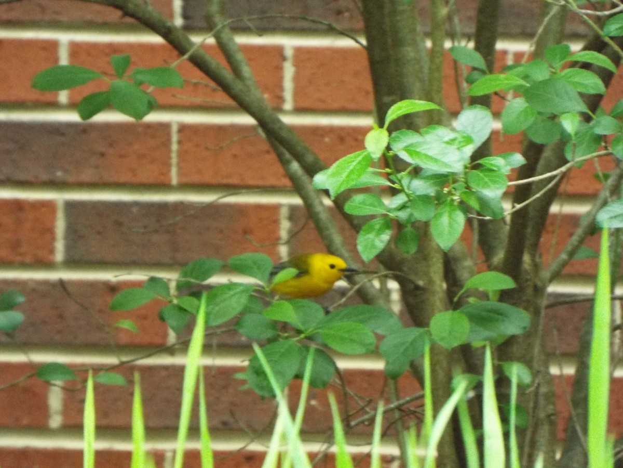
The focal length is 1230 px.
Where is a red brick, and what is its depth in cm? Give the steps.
Location: (166, 231)
Opposite edges: (67, 233), (278, 230)
Apparent size = sqrt((278 - 67)**2 + (233 - 230)**2) = 211 px
Actual size ~ 19.6 cm
Depth = focal length * actual size / apparent size = 1230 * 19.6 / 211 = 114.3 cm
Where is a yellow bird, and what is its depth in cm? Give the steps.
Location: (311, 275)
Opposite edges: (270, 288), (355, 269)
Apparent size = sqrt((355 - 270)**2 + (288 - 269)**2) = 87 px
Actual size ~ 8.0 cm
Depth = focal length * actual size / apparent size = 1230 * 8.0 / 87 = 113.1 cm
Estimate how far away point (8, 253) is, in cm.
114.7
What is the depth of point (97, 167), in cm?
114.8
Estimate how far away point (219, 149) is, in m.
1.15
